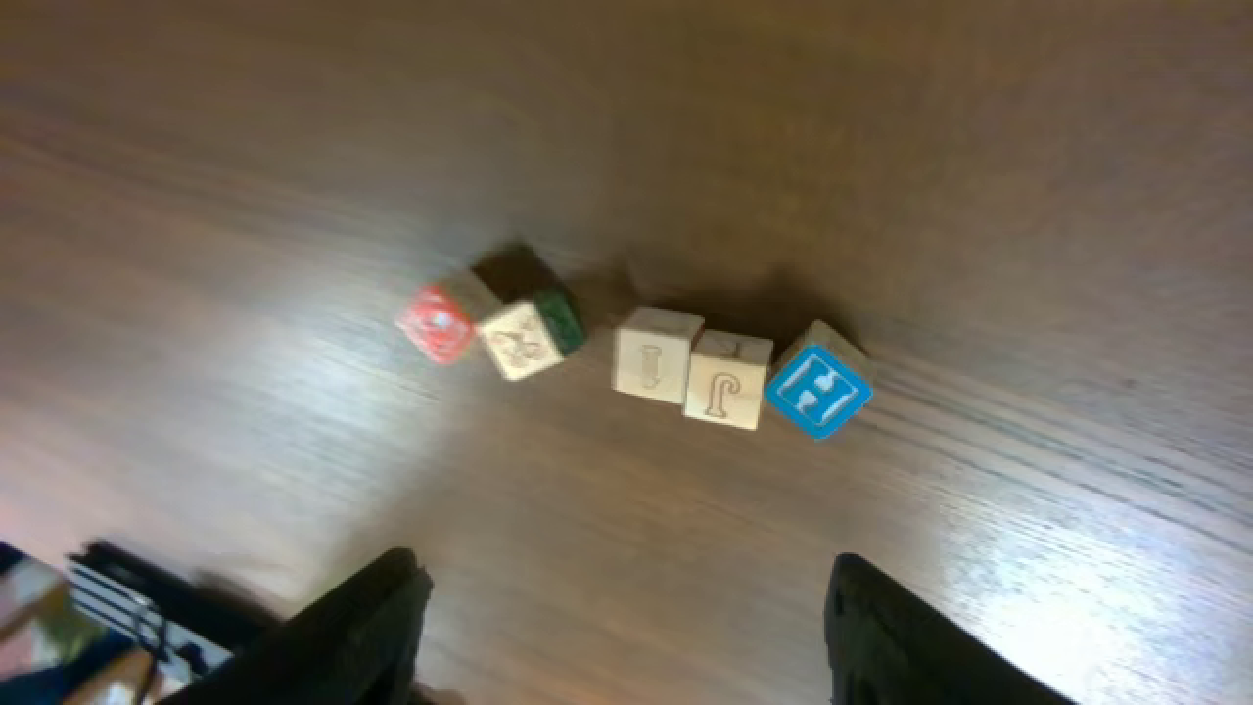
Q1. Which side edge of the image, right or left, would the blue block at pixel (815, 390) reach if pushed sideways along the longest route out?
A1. left

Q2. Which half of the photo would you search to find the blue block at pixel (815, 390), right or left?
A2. right

